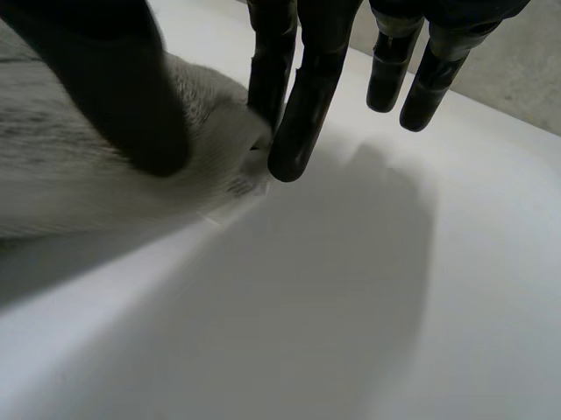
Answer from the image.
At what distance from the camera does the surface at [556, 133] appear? ~16.9 inches
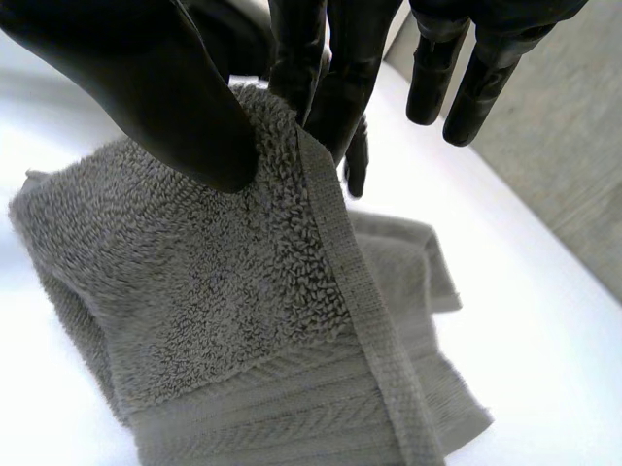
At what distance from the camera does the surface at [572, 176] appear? ~24.4 inches
